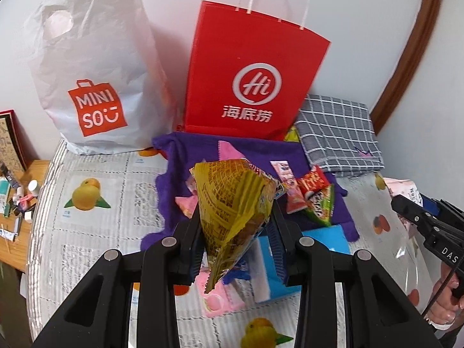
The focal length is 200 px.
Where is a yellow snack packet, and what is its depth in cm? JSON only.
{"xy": [237, 207], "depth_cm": 7.7}
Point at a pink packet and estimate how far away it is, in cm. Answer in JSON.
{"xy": [403, 188], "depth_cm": 15.8}
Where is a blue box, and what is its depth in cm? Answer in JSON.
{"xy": [330, 239], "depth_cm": 25.5}
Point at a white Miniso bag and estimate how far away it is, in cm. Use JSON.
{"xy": [93, 67], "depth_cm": 18.8}
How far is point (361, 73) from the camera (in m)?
0.479
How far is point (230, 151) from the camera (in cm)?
29.8
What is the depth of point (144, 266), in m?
0.057
